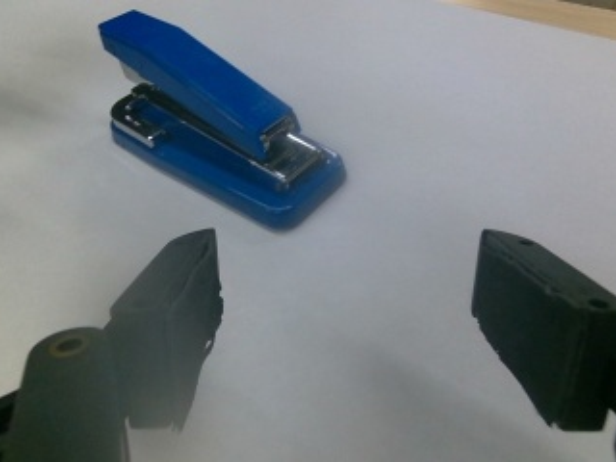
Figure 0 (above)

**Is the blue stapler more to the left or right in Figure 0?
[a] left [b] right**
[a]

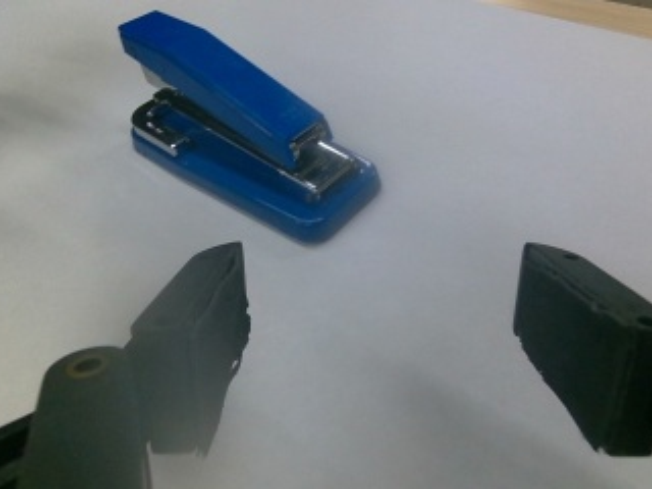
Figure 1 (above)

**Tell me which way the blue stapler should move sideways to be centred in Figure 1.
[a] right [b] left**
[a]

